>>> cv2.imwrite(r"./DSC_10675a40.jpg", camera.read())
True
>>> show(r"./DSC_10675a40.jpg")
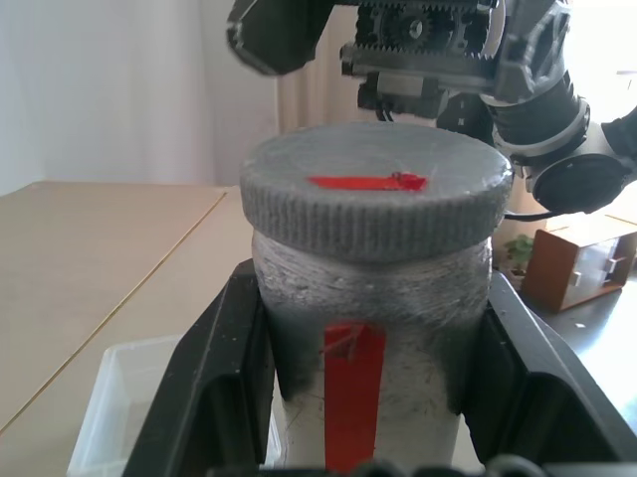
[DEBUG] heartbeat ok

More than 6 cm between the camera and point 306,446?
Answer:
Yes.
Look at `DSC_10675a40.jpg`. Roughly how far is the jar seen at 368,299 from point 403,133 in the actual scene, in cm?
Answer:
4.0 cm.
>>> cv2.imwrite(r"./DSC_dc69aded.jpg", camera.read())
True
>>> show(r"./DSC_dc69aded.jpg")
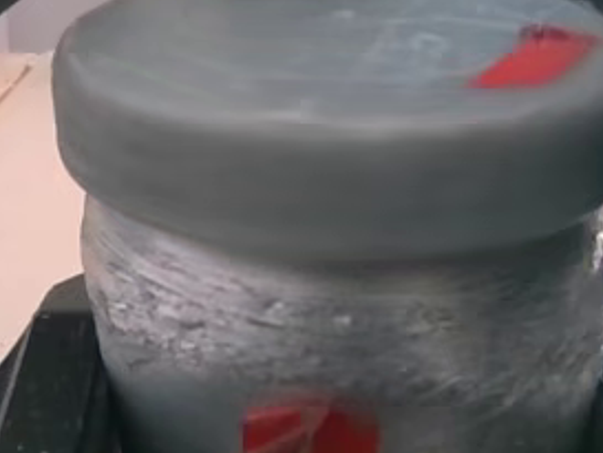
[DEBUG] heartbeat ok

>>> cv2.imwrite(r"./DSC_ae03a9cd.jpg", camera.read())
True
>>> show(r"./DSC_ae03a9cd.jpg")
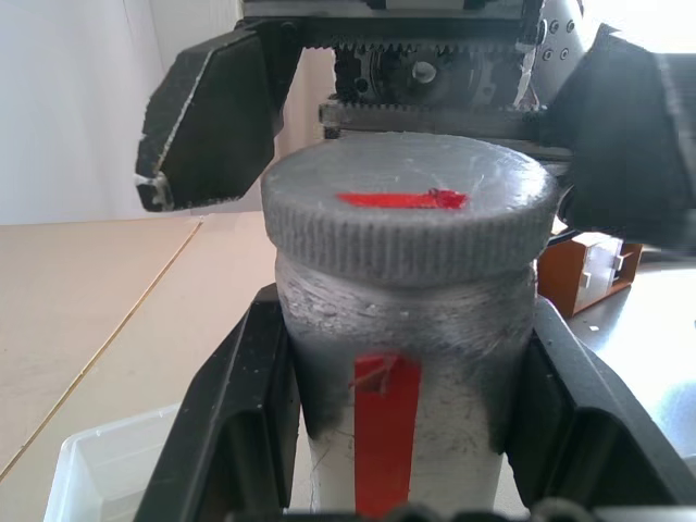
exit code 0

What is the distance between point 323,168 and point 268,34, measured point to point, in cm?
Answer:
5.0 cm.
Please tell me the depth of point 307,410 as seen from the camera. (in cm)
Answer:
8.0 cm.
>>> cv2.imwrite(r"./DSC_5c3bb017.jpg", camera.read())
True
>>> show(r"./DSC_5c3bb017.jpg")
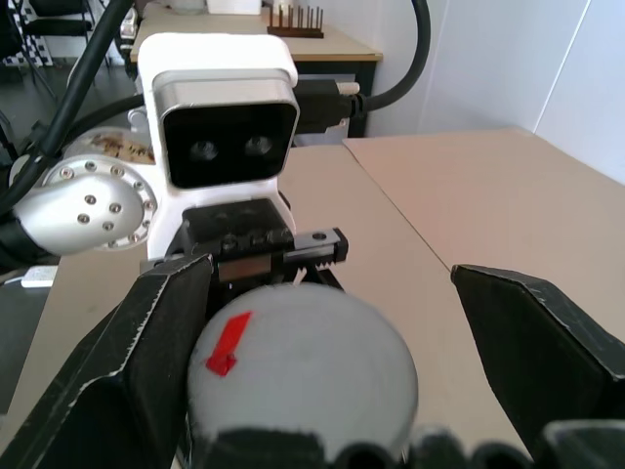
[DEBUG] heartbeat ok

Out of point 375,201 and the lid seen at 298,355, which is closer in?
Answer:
The lid seen at 298,355.
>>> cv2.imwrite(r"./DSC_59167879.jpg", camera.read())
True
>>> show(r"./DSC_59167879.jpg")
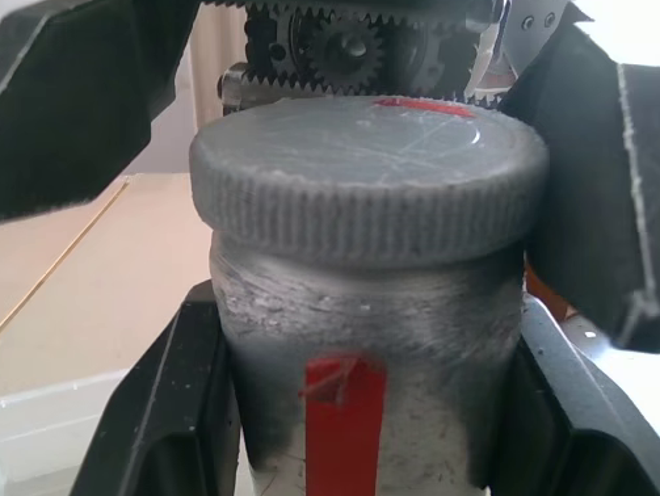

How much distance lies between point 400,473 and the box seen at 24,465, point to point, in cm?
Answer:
24.9 cm.
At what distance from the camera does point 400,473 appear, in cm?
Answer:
6.9 cm.
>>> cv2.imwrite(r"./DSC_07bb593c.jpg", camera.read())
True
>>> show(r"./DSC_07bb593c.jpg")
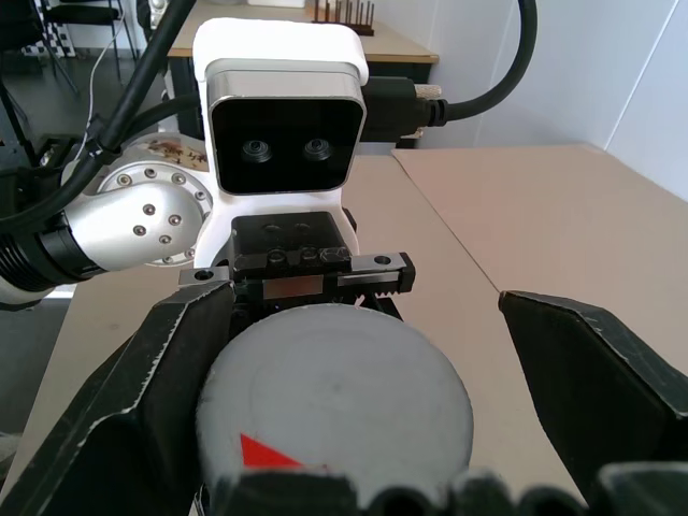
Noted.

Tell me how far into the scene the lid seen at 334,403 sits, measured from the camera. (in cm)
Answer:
7.2 cm.
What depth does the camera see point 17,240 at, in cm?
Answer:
19.6 cm.
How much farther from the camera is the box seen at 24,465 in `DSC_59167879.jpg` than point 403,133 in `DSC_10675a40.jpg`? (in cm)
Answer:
16.1 cm.
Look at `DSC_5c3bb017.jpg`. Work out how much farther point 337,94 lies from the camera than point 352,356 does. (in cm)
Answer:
6.2 cm.
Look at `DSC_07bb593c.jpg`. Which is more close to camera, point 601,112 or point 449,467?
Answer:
Point 449,467.
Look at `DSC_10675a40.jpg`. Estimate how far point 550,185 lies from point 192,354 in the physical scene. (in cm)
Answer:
30.9 cm.
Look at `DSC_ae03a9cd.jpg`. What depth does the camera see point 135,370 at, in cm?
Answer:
35.0 cm.
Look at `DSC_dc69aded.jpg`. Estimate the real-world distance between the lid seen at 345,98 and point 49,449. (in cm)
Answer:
3.3 cm.
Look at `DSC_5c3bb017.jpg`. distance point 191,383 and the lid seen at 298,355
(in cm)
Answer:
2.1 cm.
